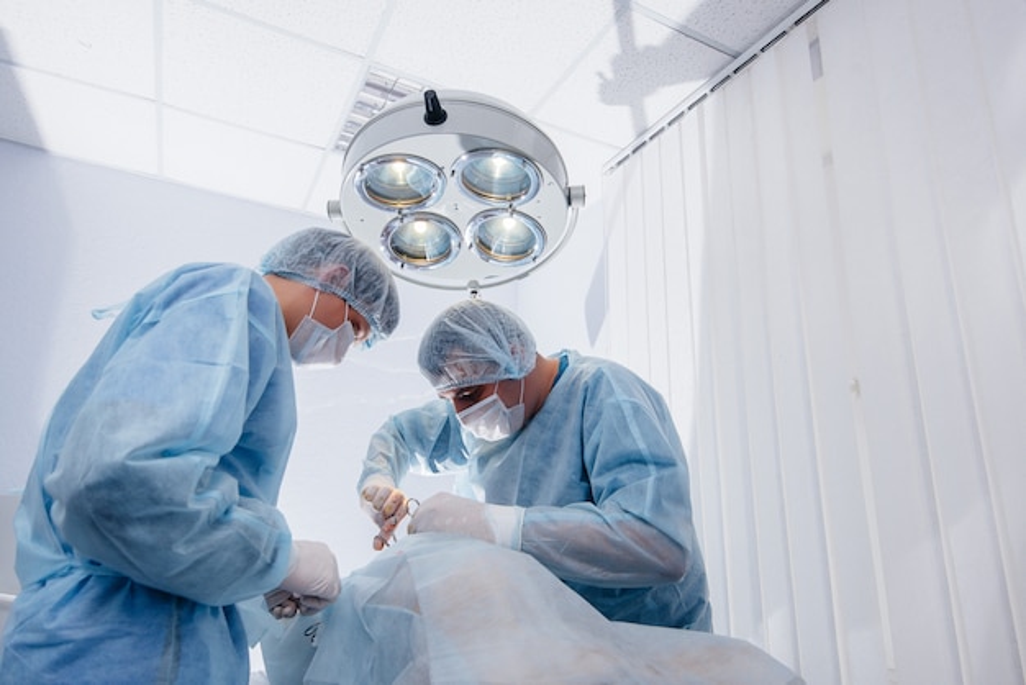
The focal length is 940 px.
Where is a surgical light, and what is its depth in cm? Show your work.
Position in the image: (456, 192)
Edges: (345, 166), (574, 215)
Span in pixels = √((574 − 345)² + (215 − 166)²) = 234 px
Physical span ≈ 44.6 cm
Depth = focal length × physical span ÷ span in pixels = 940 × 44.6 ÷ 234 = 179.2 cm
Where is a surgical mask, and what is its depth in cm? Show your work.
Position in the image: (320, 340)
Edges: (289, 351), (351, 328)
Span in pixels = √((351 − 289)² + (351 − 328)²) = 66 px
Physical span ≈ 12.1 cm
Depth = focal length × physical span ÷ span in pixels = 940 × 12.1 ÷ 66 = 172.3 cm
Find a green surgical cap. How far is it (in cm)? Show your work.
Position in the image: (340, 274)
Edges: (281, 241), (397, 307)
Span in pixels = √((397 − 281)² + (307 − 241)²) = 133 px
Physical span ≈ 24.9 cm
Depth = focal length × physical span ÷ span in pixels = 940 × 24.9 ÷ 133 = 176.0 cm
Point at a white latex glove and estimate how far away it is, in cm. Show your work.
Position in the image: (469, 520)
Edges: (417, 512), (522, 525)
Span in pixels = √((522 − 417)² + (525 − 512)²) = 106 px
Physical span ≈ 19.7 cm
Depth = focal length × physical span ÷ span in pixels = 940 × 19.7 ÷ 106 = 174.7 cm
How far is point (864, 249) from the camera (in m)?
2.00
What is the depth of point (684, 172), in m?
2.63
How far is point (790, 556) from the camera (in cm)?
205.9
